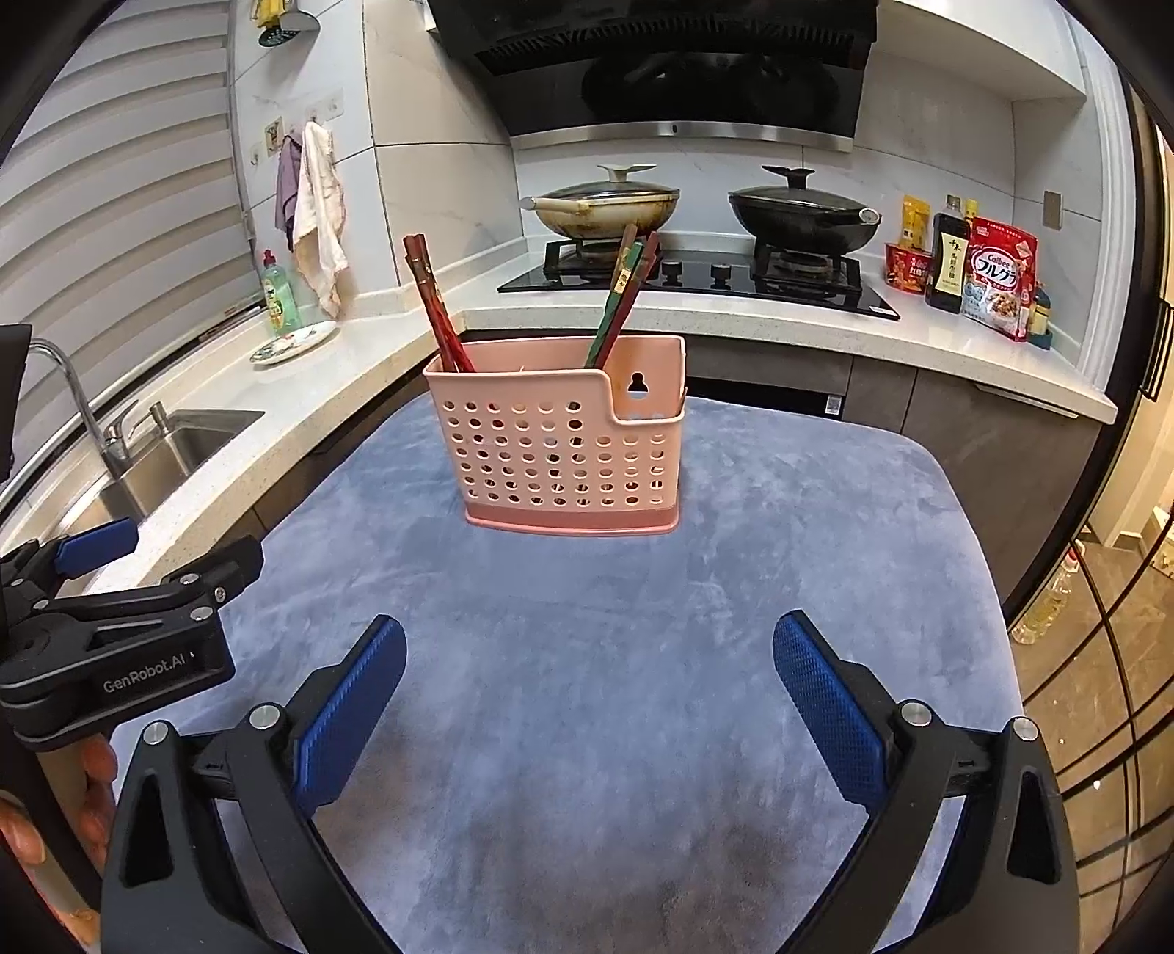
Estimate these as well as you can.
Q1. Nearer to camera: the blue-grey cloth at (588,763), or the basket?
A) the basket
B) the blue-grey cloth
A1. B

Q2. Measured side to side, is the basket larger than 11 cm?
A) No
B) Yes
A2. B

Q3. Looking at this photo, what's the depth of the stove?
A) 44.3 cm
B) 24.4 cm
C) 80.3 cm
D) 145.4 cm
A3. C

